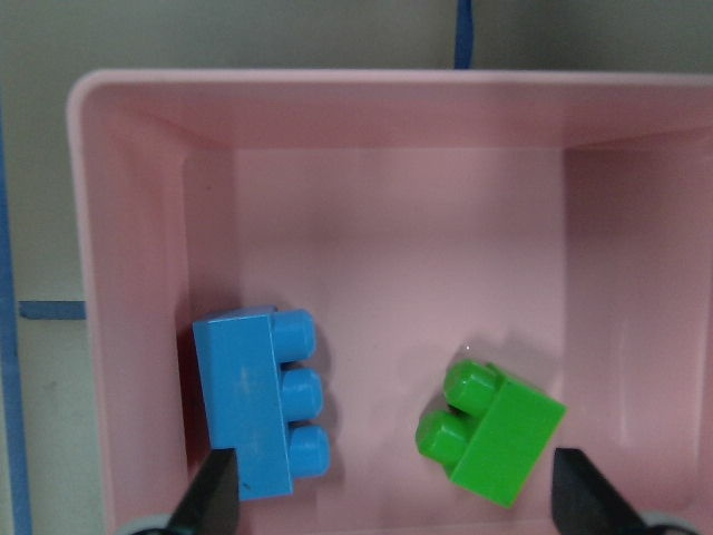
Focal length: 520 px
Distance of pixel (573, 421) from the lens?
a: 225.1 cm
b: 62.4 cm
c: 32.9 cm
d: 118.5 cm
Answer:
c
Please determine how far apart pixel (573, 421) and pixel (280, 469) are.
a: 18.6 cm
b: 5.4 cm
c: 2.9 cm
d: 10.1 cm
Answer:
a
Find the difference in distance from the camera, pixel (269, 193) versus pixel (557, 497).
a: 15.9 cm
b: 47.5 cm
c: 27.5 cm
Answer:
a
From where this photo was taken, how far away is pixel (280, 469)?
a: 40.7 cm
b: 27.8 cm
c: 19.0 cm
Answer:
b
